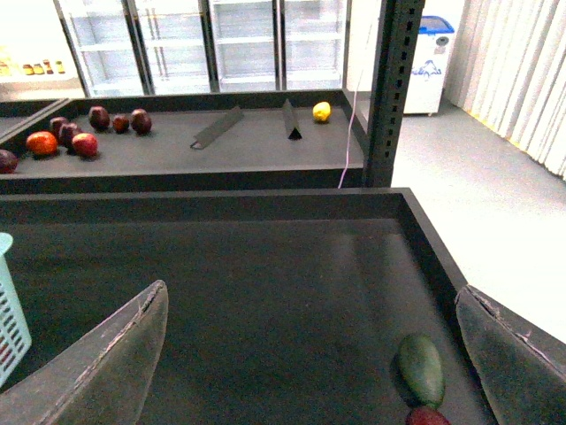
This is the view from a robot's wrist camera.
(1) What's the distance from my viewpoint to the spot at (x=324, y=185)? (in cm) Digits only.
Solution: 89.0
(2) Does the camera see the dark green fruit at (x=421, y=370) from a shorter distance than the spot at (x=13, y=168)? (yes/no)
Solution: Yes.
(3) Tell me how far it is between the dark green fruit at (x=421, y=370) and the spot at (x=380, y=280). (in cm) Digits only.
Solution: 21.5
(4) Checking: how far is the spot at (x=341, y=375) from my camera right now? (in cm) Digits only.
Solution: 49.3
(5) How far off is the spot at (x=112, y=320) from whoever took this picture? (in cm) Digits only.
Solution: 7.8
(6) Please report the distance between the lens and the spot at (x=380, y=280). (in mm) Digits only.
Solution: 656
